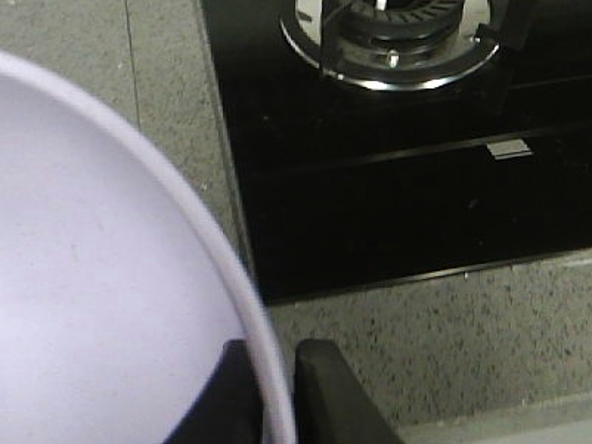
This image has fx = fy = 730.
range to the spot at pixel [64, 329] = 0.174 m.
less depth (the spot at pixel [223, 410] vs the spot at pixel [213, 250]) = The spot at pixel [223, 410].
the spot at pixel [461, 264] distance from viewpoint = 0.437 m.
